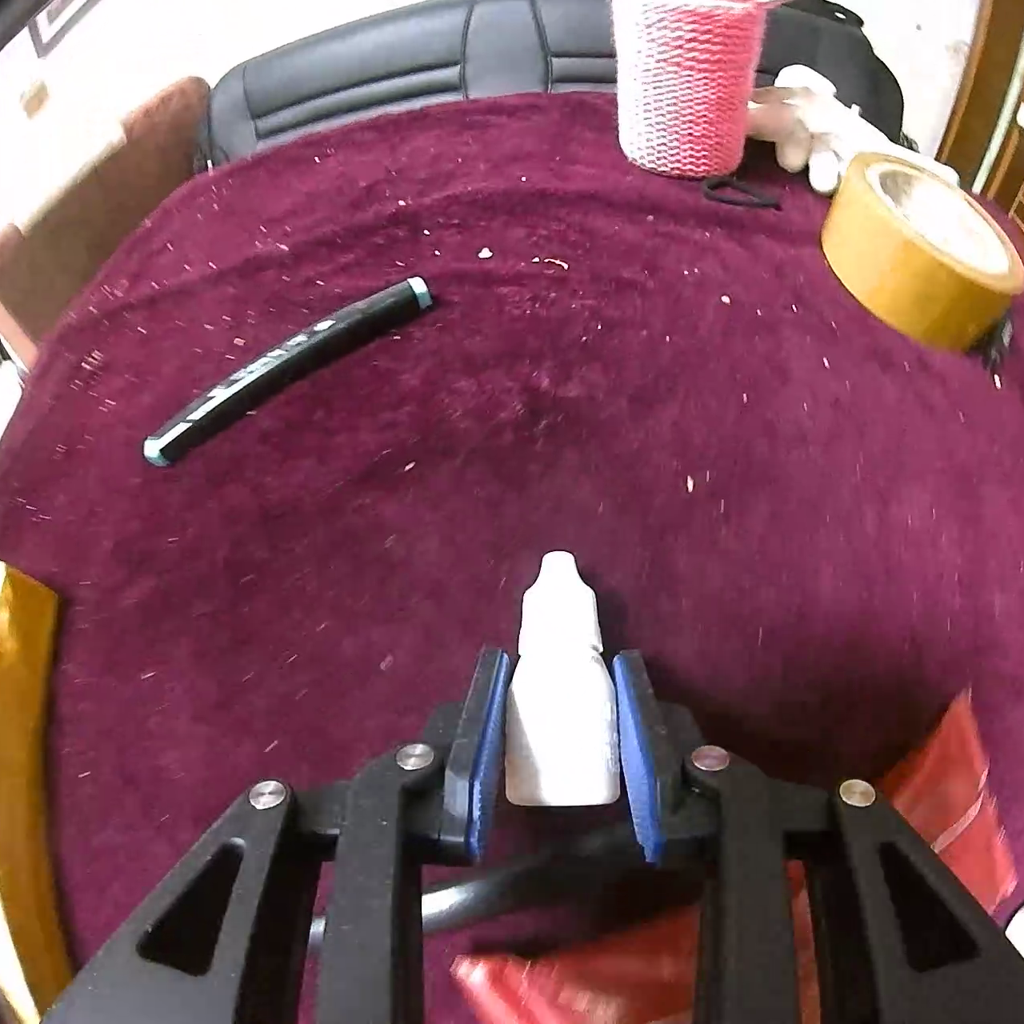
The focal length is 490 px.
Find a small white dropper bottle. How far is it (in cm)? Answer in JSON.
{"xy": [562, 708], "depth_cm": 10.4}
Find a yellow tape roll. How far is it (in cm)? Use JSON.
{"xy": [908, 242], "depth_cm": 14.4}
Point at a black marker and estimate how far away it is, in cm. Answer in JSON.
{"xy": [384, 310], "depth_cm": 19.0}
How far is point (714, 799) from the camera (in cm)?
7.0
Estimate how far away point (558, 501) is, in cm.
15.8
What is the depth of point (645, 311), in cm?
18.8
